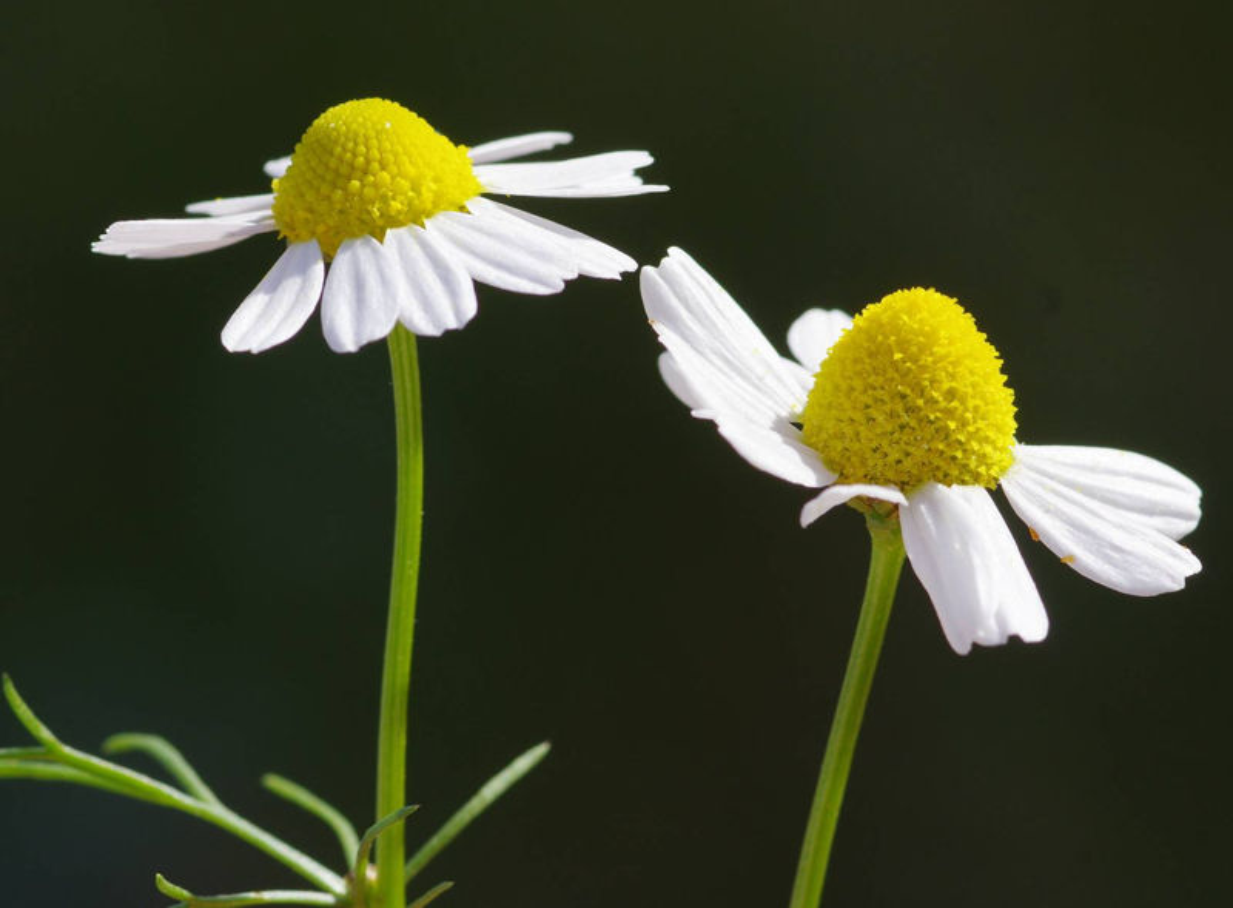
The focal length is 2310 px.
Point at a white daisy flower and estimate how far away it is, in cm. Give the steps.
Location: (393, 228)
Edge pixels: (97, 252), (666, 187)
Size in the image = √((666 − 97)² + (252 − 187)²) = 573 px
Real size ≈ 2.2 cm
Distance = focal length × real size ÷ size in the image = 2310 × 2.2 ÷ 573 = 8.9 cm
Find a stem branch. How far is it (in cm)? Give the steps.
Location: (848, 709)
Edge pixels: (802, 907), (891, 518)
Size in the image = √((891 − 802)² + (907 − 518)²) = 399 px
Real size ≈ 1.4 cm
Distance = focal length × real size ÷ size in the image = 2310 × 1.4 ÷ 399 = 8.1 cm
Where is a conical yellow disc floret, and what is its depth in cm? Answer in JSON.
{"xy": [913, 398], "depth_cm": 8.5}
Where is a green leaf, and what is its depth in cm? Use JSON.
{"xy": [475, 808], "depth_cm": 8.5}
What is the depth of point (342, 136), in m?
0.090
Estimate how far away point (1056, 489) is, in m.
0.089
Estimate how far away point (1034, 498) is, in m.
0.087
